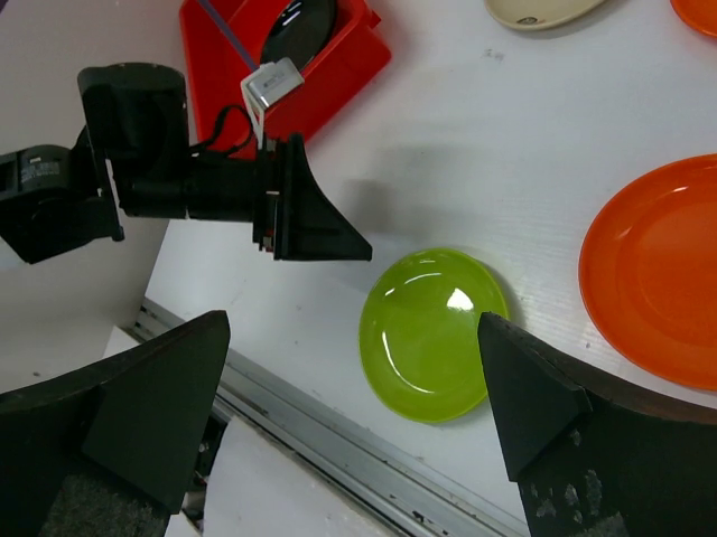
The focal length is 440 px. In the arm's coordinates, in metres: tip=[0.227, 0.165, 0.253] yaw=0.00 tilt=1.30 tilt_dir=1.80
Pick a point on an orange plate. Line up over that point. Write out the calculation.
Orange plate: at (648, 256)
Spot straight below the gripper: (563, 377)
Gap right in the picture ≈ 0.069 m
Gap up in the picture ≈ 0.077 m
Picture right, in the arm's axes = (cos(yaw), sin(yaw)) = (cos(0.00), sin(0.00)) = (1.000, 0.000)
Picture up, in the arm's axes = (-sin(yaw), cos(yaw)) = (0.000, 1.000)
Move = gap right × picture right + gap up × picture up = 0.069 × (1.000, 0.000) + 0.077 × (0.000, 1.000) = (0.069, 0.077) m
Target = tip + move = (0.227, 0.165) + (0.069, 0.077) = (0.296, 0.242) m
Length of the move = √(0.069² + 0.077²) = 0.103 m
Lined up before the move (within 0.02 m)? 0.103 ≥ 0.02, so no
